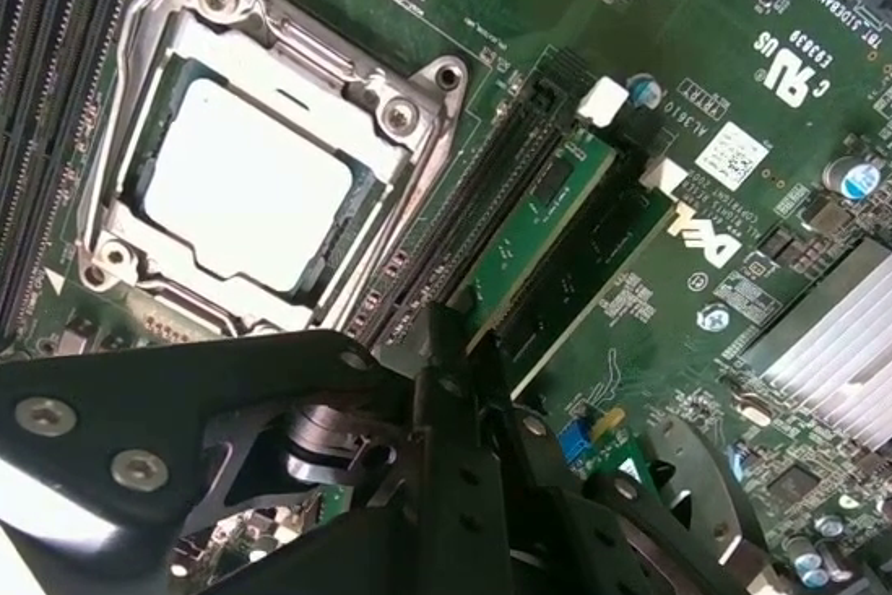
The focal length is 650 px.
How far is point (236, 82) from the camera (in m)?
0.147
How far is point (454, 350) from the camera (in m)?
0.142
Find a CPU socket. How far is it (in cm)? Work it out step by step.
Pixel: (267, 163)
Edges: (106, 116), (412, 220)
Size in pixels = √((412 - 106)² + (220 - 116)²) = 323 px
Actual size ≈ 7.9 cm
Depth = focal length · actual size / size in pixels = 650 · 7.9 / 323 = 15.9 cm
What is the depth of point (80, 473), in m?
0.070
